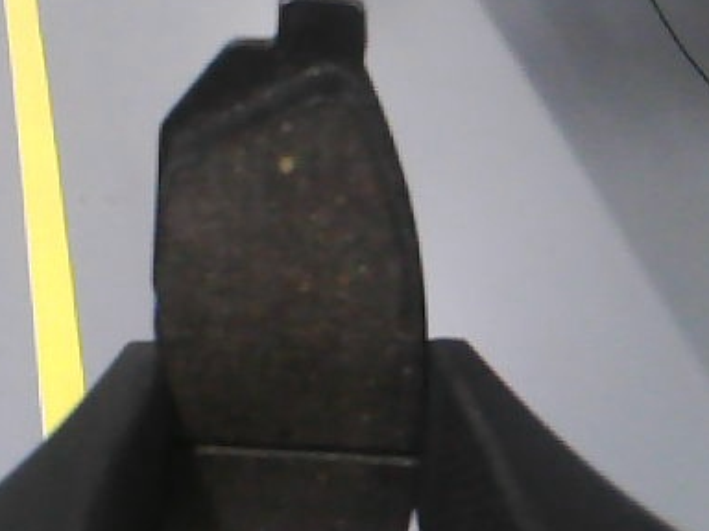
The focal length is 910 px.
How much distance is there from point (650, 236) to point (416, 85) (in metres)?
0.538

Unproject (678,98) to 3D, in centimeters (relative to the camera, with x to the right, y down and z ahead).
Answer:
(73.2, -38.1, 208.9)

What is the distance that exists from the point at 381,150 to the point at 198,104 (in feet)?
0.093

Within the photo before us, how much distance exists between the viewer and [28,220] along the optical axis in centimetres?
135.8

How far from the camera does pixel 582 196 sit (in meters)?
1.779

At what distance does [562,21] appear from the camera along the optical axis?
2165 millimetres

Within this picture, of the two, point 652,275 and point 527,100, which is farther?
point 527,100

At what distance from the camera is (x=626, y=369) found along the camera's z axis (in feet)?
5.024

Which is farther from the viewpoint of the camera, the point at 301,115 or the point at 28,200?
the point at 28,200

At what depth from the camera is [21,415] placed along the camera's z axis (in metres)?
1.173

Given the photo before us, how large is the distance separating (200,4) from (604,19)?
101.6 centimetres

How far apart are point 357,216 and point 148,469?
0.044 metres

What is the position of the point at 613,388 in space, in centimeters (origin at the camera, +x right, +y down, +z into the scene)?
(40.8, 19.1, 150.0)

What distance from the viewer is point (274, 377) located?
0.132 metres

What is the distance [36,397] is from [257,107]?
1.156m

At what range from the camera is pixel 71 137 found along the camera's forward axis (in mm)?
1485

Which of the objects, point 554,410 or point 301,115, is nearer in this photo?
point 301,115

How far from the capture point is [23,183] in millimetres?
1396

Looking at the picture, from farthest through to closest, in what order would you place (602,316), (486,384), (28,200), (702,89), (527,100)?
(702,89), (527,100), (602,316), (28,200), (486,384)

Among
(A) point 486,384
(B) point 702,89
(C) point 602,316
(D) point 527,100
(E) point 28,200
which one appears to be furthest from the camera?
(B) point 702,89

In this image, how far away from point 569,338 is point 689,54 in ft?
3.403

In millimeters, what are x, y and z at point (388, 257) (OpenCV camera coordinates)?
(5, -1, 130)

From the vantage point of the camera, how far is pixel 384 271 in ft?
0.427
